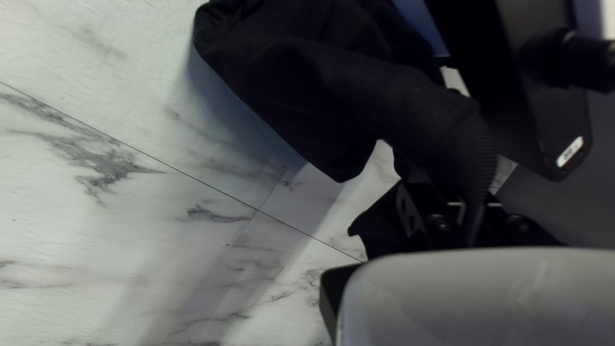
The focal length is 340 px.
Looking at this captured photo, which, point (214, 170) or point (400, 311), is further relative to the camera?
point (214, 170)

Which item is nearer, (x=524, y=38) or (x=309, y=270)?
(x=524, y=38)

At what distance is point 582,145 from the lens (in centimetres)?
18.2

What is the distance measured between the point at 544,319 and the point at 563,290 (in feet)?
0.03

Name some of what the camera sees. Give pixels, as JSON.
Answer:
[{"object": "cloth", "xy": [327, 86]}]

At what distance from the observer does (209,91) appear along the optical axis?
0.28 meters

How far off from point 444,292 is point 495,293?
1.0 centimetres

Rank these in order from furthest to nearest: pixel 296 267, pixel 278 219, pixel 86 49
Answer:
pixel 296 267 → pixel 278 219 → pixel 86 49

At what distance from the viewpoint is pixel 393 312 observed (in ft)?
0.22

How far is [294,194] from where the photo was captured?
0.38 m

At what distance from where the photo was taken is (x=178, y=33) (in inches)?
9.84

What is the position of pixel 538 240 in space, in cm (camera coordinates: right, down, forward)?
(7.4, 2.0, 10.4)

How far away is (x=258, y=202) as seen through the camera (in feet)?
1.18

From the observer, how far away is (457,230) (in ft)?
0.36

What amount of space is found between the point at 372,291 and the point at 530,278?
34 millimetres

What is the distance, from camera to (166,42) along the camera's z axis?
0.25 meters

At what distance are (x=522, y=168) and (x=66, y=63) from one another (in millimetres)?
744

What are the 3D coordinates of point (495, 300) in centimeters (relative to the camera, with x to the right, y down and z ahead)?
(4.0, 2.5, 6.8)
